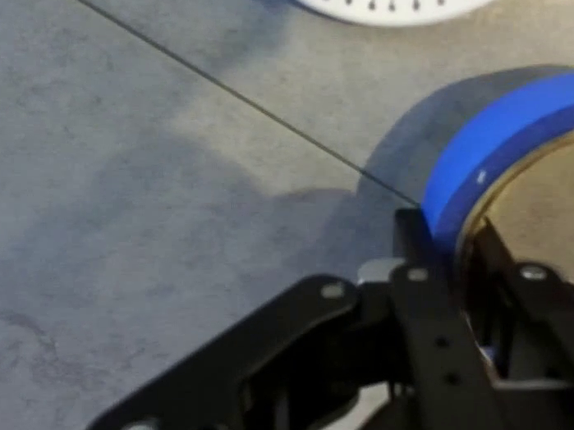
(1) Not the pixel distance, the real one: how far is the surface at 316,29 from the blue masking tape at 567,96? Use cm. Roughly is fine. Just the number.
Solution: 7
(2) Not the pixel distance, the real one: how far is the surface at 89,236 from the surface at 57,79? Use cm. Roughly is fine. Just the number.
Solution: 5
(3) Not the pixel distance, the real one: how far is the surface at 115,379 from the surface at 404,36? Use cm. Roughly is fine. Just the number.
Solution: 14
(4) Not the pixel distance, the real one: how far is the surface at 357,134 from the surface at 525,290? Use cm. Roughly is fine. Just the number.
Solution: 7
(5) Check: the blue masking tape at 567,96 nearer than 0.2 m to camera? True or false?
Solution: true
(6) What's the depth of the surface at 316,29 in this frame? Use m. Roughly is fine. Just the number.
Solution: 0.16
